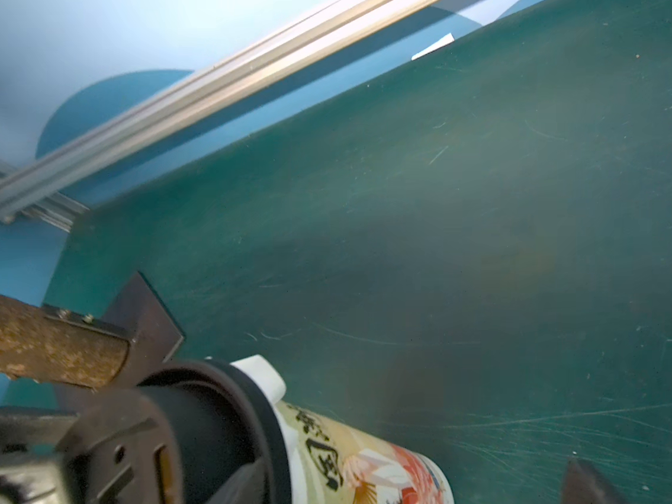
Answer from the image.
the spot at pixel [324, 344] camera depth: 32 cm
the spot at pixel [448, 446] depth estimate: 23 cm
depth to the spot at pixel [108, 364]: 44 cm
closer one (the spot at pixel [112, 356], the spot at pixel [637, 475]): the spot at pixel [637, 475]
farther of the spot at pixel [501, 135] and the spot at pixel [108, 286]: the spot at pixel [108, 286]
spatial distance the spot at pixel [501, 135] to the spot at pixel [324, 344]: 22 cm
